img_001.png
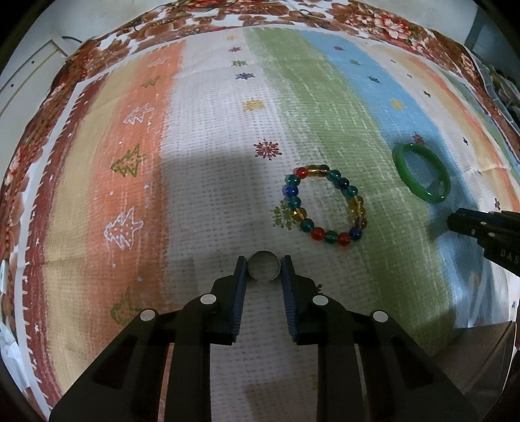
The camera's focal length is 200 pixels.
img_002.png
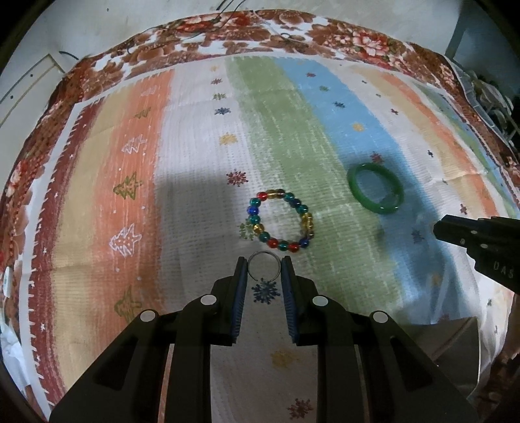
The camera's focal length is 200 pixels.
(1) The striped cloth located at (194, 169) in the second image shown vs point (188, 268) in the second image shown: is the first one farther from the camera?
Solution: yes
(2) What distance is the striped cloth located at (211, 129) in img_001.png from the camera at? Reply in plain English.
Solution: The camera is 0.169 m from the striped cloth located at (211, 129) in img_001.png.
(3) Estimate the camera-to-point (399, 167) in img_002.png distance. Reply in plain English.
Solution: Around 0.235 m.
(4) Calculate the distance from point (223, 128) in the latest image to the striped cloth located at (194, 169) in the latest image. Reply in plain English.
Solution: Around 0.076 m.
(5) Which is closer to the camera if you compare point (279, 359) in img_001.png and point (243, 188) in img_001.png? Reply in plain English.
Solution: Point (279, 359) in img_001.png, by the look of it.
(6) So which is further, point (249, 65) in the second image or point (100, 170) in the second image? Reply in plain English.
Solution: Point (249, 65) in the second image, it's more distant.
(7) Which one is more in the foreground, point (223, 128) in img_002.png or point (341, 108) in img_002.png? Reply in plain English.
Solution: Point (223, 128) in img_002.png is the nearer one.
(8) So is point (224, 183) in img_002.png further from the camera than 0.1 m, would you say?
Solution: yes
